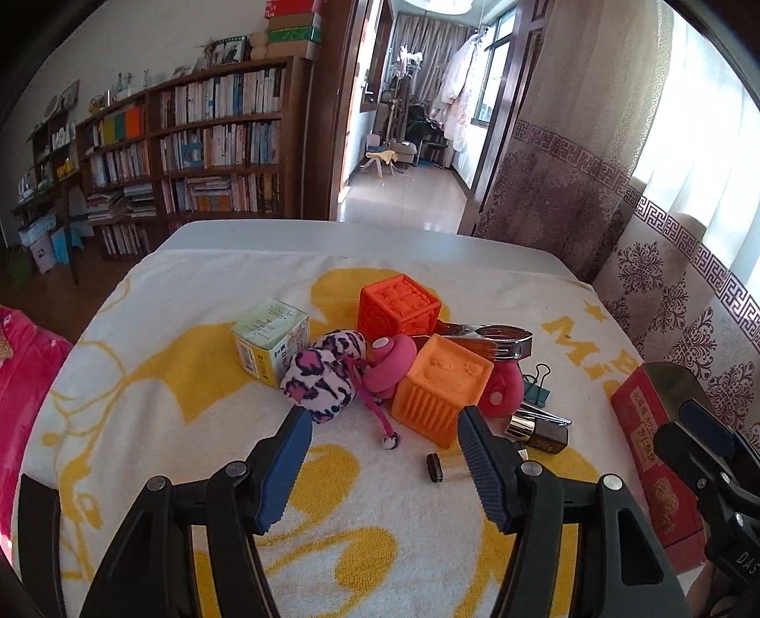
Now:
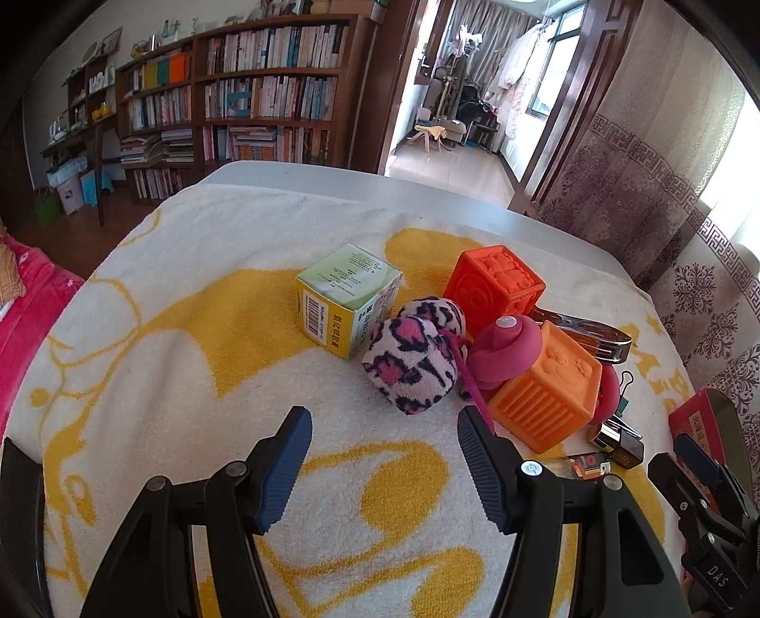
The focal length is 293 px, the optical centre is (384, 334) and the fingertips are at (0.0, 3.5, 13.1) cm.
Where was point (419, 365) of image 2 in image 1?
[316, 385]
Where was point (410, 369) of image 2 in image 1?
[309, 388]
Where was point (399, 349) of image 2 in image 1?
[301, 375]
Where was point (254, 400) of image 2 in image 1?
[212, 424]
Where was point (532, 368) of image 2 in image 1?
[409, 376]
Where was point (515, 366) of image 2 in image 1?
[391, 377]
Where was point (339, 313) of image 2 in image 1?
[260, 354]
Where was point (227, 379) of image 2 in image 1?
[192, 410]
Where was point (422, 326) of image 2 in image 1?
[320, 355]
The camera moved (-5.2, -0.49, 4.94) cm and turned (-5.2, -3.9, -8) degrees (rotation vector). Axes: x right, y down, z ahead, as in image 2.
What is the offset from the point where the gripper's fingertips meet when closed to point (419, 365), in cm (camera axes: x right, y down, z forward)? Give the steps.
Match in image 1: (316, 385)
Lens distortion: small
With the camera's turn undone = (316, 385) rotated by (5.2, 3.9, 8) degrees = (333, 349)
Parallax in x = 333 - 419 = -86 px
Pixels from centre = 333 - 384 = -51 px
Depth = (focal length * move right - pixels from centre * move ahead) / parallax = (293 * (-5.2) - (-51) * 4.94) / (-86) = (-1523.6 - (-251.94)) / (-86) = -1271.66 / (-86) = 14.8 cm
Right of the camera = (x - centre x) * depth / focal length = (419 - 384) * 14.8 / 293 = 1.8 cm
Down from the camera = (y - centre y) * depth / focal length = (365 - 334) * 14.8 / 293 = 1.6 cm
From the fingertips = (right, down, depth) - fingertips = (1.8, 1.6, 14.8) - (0.0, 3.5, 13.1) = (1.8, -1.9, 1.7) cm
Between the fingers? no
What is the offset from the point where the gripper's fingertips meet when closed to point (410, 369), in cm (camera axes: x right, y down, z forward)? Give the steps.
Match in image 1: (309, 388)
Lens distortion: small
With the camera's turn undone = (309, 388) rotated by (5.2, 3.9, 8) degrees = (326, 351)
Parallax in x = 326 - 410 = -84 px
Pixels from centre = 326 - 384 = -58 px
Depth = (focal length * move right - pixels from centre * move ahead) / parallax = (293 * (-5.2) - (-58) * 4.94) / (-84) = (-1523.6 - (-286.52)) / (-84) = -1237.08 / (-84) = 14.7 cm
Right of the camera = (x - centre x) * depth / focal length = (410 - 384) * 14.7 / 293 = 1.3 cm
Down from the camera = (y - centre y) * depth / focal length = (369 - 334) * 14.7 / 293 = 1.8 cm
From the fingertips = (right, down, depth) - fingertips = (1.3, 1.8, 14.7) - (0.0, 3.5, 13.1) = (1.3, -1.7, 1.6) cm
Between the fingers? no
